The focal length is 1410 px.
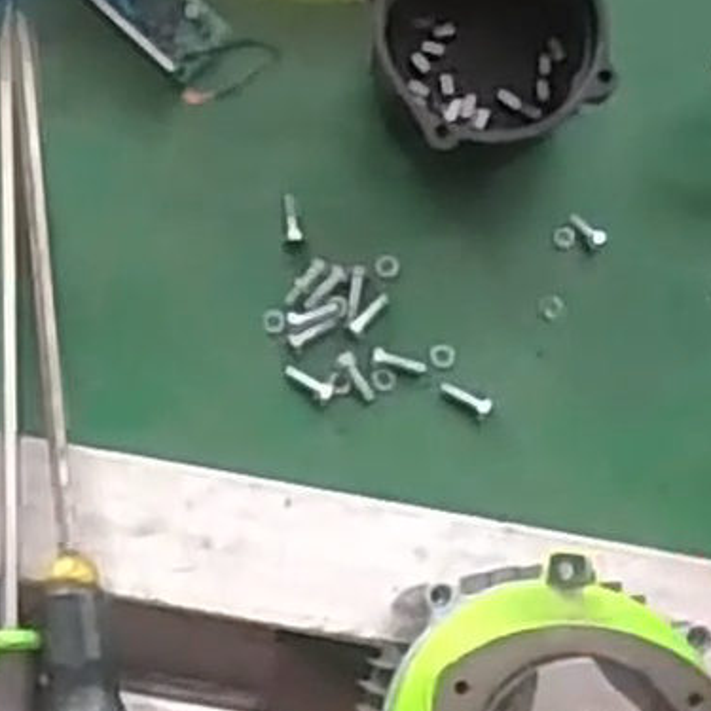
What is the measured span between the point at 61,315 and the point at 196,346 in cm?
6.1

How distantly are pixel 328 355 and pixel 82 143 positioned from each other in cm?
14.5

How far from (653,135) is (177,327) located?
0.772 feet

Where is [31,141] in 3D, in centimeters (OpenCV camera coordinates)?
(-14.5, -9.5, 63.1)

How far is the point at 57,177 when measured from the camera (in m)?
0.63

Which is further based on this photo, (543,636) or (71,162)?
(71,162)

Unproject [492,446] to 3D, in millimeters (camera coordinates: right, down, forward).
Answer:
(61, 41, 630)

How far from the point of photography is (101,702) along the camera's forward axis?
570 millimetres

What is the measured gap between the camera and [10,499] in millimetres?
598

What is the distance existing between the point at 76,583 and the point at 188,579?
0.162 ft

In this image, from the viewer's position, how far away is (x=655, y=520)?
630 millimetres

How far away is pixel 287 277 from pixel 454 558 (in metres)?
0.15

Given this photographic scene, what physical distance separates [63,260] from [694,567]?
311mm

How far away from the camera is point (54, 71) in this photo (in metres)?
0.63

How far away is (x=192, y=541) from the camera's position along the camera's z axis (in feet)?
1.99

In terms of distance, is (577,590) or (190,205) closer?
(577,590)

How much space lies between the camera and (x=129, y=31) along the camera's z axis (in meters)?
0.64

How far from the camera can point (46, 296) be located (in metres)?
0.62

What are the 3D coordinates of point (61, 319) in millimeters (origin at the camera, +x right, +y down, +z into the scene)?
(-130, -16, 620)

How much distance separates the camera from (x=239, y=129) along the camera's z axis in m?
0.64

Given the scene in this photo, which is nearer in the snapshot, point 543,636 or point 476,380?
point 543,636
